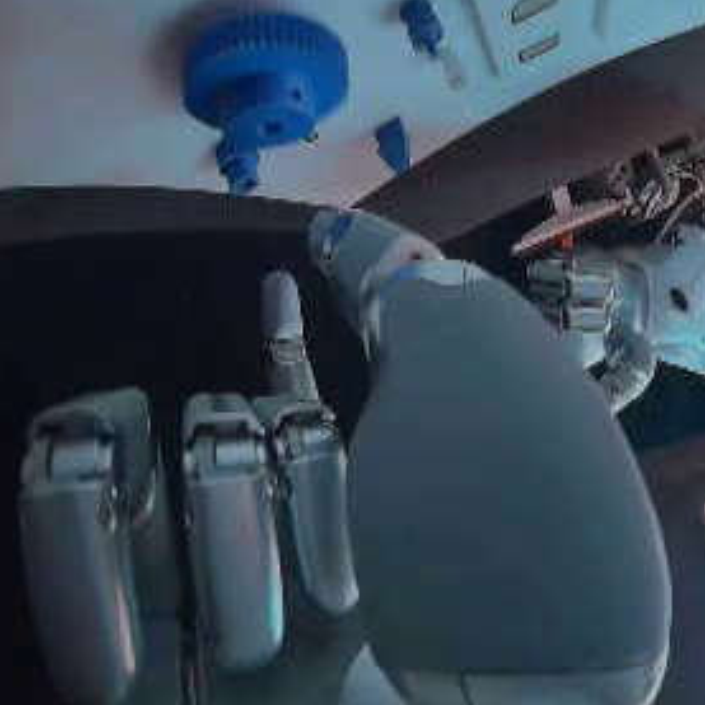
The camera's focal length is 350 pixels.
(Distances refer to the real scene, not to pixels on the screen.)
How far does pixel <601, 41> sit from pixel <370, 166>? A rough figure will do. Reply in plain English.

Roughly 179 millimetres in a straight line.

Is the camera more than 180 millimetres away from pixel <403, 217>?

yep

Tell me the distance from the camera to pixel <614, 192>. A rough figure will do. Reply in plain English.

Approximately 1173 millimetres.

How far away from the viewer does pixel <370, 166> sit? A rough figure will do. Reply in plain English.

Depth: 250 millimetres.

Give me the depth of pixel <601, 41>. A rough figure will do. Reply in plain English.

That's 144 millimetres.

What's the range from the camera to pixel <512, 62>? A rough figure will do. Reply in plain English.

It's about 150 millimetres away.

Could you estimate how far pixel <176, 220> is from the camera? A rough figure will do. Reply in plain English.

It's roughly 216 millimetres from the lens.

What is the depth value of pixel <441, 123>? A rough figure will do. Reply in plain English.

Maybe 218 millimetres.

